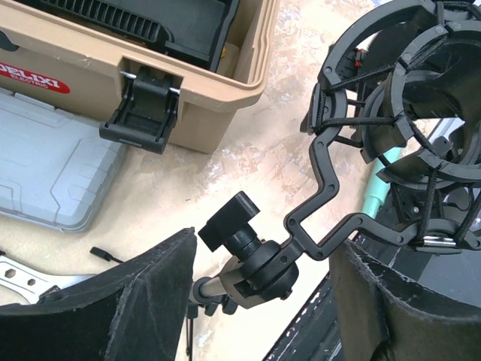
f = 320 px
- the grey box at x=24, y=173 left/right from fingers (millimeters; count right as positive): -244
- the grey box at x=24, y=173 approach depth from the fingertips (millimeters): 137
